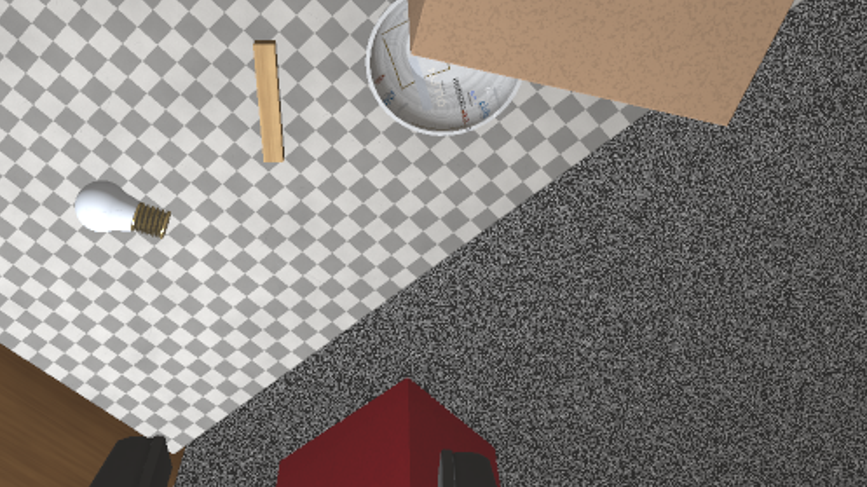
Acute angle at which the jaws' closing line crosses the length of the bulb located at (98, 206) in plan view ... 18°
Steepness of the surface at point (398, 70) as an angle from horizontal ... 34°
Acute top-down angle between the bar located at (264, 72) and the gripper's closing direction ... 89°
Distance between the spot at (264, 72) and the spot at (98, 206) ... 17.2 centimeters
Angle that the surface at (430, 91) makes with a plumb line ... 59°
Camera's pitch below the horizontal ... 56°
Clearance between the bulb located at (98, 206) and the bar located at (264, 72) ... 9.1 centimeters
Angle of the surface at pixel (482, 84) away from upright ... 53°
